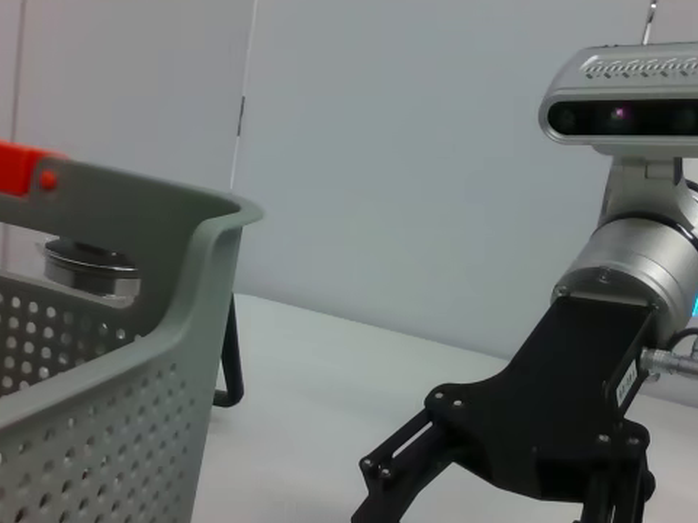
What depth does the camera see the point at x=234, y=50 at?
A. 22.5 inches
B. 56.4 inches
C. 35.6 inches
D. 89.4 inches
C.
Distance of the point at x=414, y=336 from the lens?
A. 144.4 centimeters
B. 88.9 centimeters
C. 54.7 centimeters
B.
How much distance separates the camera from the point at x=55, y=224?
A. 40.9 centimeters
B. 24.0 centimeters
A.
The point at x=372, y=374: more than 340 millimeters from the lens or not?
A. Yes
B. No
A.
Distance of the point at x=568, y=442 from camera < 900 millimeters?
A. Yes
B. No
A.
